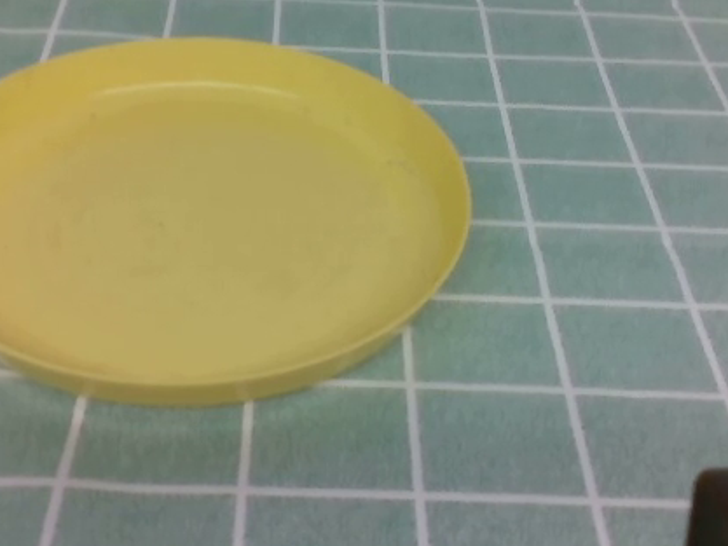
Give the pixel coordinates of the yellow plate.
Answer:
(180,217)

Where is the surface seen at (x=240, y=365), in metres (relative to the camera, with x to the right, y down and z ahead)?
(-0.039, 0.029, 0.332)

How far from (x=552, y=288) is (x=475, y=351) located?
44 mm

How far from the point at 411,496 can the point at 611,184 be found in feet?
0.580

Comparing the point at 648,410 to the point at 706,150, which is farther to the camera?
the point at 706,150

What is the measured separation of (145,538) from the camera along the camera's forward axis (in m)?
0.288

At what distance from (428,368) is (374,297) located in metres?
0.031

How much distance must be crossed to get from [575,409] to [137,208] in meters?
0.170

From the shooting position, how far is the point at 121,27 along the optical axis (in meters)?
0.479

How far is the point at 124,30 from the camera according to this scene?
47.8 cm

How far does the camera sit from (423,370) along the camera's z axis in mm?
341

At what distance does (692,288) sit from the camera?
1.256 feet

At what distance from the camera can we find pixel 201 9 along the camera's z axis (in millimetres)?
496

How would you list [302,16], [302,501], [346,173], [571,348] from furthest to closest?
1. [302,16]
2. [346,173]
3. [571,348]
4. [302,501]

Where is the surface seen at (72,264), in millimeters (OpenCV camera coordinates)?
(-100, -3, 359)

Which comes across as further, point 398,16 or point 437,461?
point 398,16

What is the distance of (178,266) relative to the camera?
363 millimetres

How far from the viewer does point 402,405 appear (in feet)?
1.082
